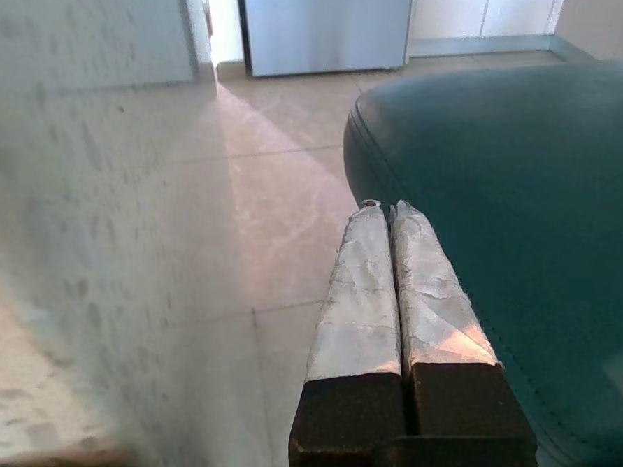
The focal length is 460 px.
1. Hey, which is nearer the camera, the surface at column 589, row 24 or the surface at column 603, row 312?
It's the surface at column 603, row 312.
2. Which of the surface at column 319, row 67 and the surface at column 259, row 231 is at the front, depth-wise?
The surface at column 259, row 231 is the nearer one.
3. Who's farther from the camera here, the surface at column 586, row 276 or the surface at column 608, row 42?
The surface at column 608, row 42.
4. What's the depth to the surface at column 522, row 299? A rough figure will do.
164 mm from the camera.
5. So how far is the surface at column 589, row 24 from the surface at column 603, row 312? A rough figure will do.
~2007 mm
